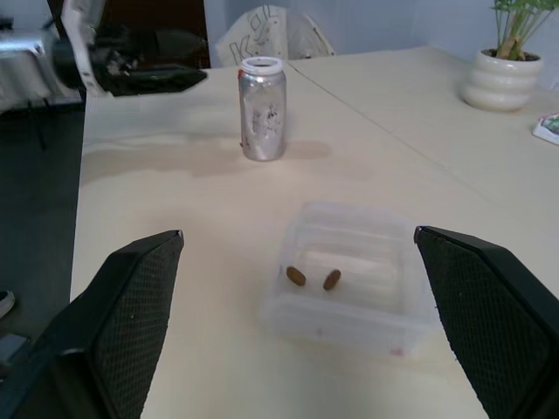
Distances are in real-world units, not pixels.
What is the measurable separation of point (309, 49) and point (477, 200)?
3.408ft

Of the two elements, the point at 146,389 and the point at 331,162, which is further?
the point at 331,162

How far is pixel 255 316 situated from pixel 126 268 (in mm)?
178

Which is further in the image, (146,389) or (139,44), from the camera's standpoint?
(139,44)

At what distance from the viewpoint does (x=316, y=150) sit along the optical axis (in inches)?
17.01

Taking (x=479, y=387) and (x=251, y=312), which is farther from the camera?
(x=251, y=312)

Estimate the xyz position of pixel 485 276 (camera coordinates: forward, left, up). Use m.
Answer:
(0.072, -0.044, -0.015)

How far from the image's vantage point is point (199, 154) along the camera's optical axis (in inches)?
16.45

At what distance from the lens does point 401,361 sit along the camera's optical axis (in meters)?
0.211

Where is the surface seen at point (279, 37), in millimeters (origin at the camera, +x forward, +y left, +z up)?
(1285, -13, 634)

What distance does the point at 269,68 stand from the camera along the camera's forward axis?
35.6cm

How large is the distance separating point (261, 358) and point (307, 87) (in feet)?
1.685

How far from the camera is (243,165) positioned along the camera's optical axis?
1.317 ft

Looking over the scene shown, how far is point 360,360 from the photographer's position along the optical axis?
8.35 inches

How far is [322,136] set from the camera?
1.521 feet

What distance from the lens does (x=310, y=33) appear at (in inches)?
48.32

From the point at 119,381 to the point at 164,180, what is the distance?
33.2 cm

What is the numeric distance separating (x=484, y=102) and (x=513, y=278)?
0.578 metres

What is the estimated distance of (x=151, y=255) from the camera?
0.256 ft

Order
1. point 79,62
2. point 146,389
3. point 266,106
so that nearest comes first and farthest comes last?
point 146,389 → point 79,62 → point 266,106

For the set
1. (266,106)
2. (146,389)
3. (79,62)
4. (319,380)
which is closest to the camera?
(146,389)

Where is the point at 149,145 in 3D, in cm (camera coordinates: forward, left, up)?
(43.6, 15.9, 7.8)
